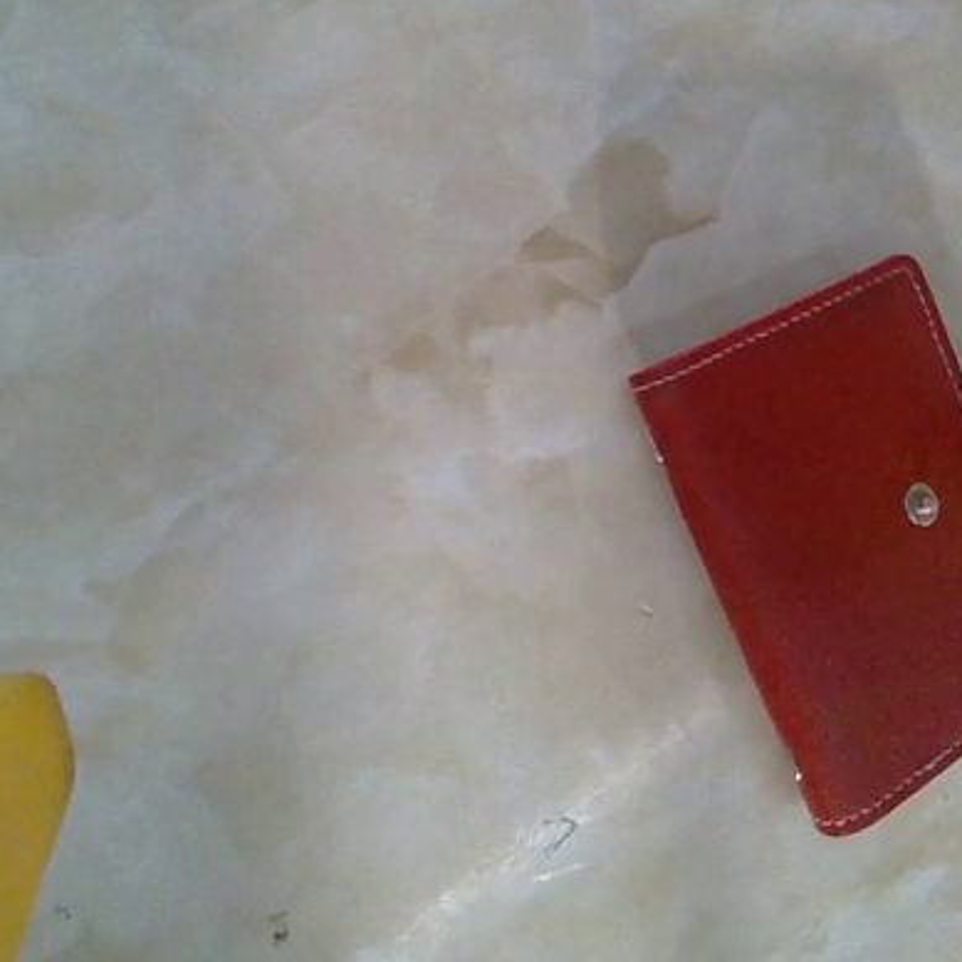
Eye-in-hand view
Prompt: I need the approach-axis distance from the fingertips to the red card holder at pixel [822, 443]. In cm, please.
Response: Approx. 11.0 centimetres.

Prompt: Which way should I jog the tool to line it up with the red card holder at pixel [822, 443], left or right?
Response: Right.

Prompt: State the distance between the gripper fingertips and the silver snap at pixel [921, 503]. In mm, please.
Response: Approx. 146 millimetres.

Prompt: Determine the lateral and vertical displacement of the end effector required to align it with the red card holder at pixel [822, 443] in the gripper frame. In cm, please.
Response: 6.3 centimetres to the right, 3.1 centimetres down.

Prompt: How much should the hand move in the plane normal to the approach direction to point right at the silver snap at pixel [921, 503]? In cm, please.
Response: 8.6 centimetres to the right, 4.5 centimetres down.

